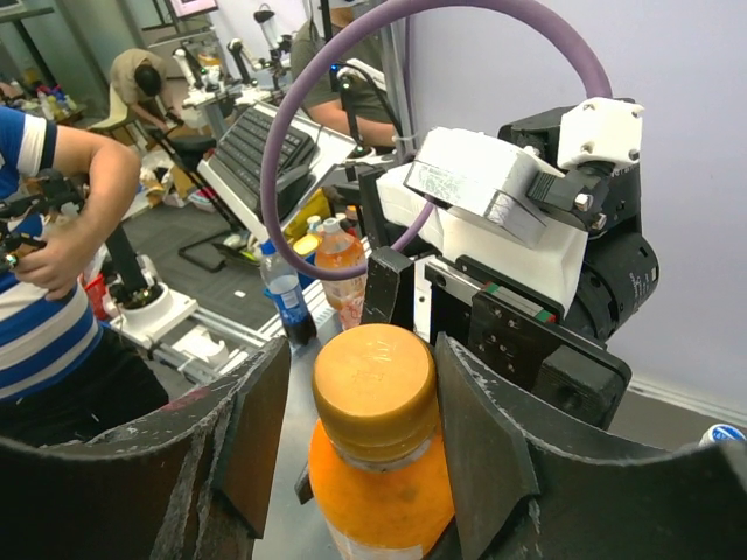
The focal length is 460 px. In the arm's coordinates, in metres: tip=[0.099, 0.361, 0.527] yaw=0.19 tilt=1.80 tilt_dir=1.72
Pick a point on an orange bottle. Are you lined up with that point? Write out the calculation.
Orange bottle: at (377, 460)
Where the gripper would land if lowered vertically: (363, 353)
Error right in the picture: about 0.000 m
Error up in the picture: about -0.025 m
Picture right, in the arm's axes = (cos(yaw), sin(yaw)) = (cos(0.19), sin(0.19)) = (0.982, 0.189)
Picture up, in the arm's axes = (-sin(yaw), cos(yaw)) = (-0.189, 0.982)
Move = error right * picture right + error up * picture up = 0.000 * (0.982, 0.189) + (-0.025) * (-0.189, 0.982) = (0.005, -0.025) m
New position = tip + move = (0.099, 0.361) + (0.005, -0.025) = (0.104, 0.336) m
Length of the move = sqrt(0.005^2 + (-0.025)^2) = 0.025 m
Lined up (within 0.02 m)? 0.025 >= 0.02, so no
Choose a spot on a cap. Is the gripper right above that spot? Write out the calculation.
Cap: at (375, 373)
Where the gripper would land if lowered vertically: (363, 353)
Error right in the picture: about 0.003 m
Error up in the picture: about -0.009 m
Picture right, in the arm's axes = (cos(yaw), sin(yaw)) = (cos(0.19), sin(0.19)) = (0.982, 0.189)
Picture up, in the arm's axes = (-sin(yaw), cos(yaw)) = (-0.189, 0.982)
Move = error right * picture right + error up * picture up = 0.003 * (0.982, 0.189) + (-0.009) * (-0.189, 0.982) = (0.005, -0.008) m
New position = tip + move = (0.099, 0.361) + (0.005, -0.008) = (0.104, 0.353) m
Length of the move = sqrt(0.005^2 + (-0.008)^2) = 0.009 m
Lined up (within 0.02 m)? 0.009 < 0.02, so yes
